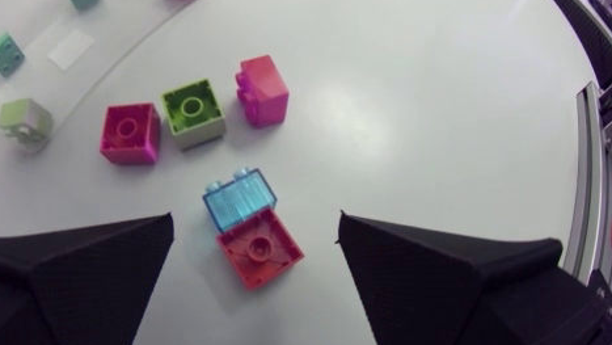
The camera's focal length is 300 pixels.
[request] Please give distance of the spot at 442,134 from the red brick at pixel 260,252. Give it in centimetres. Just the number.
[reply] 15.9
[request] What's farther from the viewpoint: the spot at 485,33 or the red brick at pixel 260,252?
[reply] spot at 485,33
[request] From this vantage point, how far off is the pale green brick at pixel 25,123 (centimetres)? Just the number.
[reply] 12.7
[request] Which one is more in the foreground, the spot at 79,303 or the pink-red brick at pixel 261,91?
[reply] spot at 79,303
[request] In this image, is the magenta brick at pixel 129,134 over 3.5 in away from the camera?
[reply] yes
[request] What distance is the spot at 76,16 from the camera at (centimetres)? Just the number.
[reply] 12.4
